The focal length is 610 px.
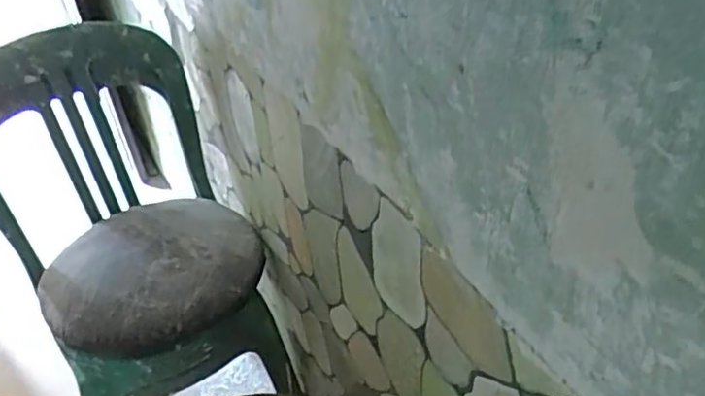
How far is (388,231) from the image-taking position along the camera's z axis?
699mm

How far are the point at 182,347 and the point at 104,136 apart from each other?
1.520ft

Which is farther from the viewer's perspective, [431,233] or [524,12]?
[431,233]

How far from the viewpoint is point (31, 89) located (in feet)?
3.607

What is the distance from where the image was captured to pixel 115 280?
3.580ft

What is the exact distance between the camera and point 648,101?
12.69 inches

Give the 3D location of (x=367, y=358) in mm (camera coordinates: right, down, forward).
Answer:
(23, 247, 945)

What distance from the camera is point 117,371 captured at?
43.33 inches

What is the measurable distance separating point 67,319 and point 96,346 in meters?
0.066

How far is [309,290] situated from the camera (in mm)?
1093

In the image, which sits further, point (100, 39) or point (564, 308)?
point (100, 39)

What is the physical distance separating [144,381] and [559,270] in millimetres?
900

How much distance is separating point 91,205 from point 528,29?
1116mm

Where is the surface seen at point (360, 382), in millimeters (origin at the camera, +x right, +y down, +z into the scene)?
(14, 313, 1037)

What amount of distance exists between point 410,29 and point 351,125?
188 mm

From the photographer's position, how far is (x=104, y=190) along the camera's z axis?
1.283m

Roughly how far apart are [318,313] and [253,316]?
0.229 meters

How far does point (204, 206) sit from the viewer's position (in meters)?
1.257

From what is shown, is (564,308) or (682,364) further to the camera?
(564,308)

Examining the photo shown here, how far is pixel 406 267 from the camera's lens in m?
0.702

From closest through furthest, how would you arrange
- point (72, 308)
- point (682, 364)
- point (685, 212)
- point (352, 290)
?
point (685, 212), point (682, 364), point (352, 290), point (72, 308)

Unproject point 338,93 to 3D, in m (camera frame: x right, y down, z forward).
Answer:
(-0.016, -0.115, 0.678)

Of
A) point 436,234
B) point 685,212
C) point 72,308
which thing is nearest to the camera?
point 685,212
